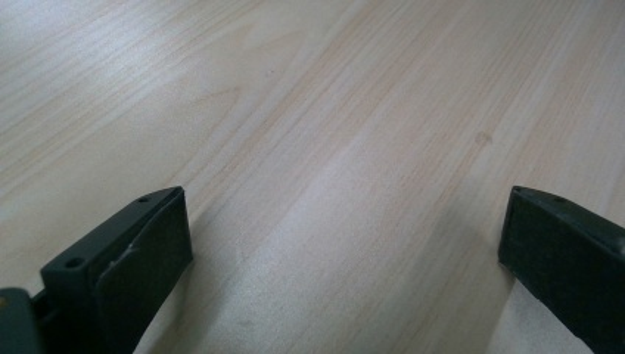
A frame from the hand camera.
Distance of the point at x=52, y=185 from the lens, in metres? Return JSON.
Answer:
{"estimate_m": 0.111}
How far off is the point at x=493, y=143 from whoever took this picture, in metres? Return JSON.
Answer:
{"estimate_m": 0.117}
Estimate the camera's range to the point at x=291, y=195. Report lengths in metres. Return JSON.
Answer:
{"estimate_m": 0.109}
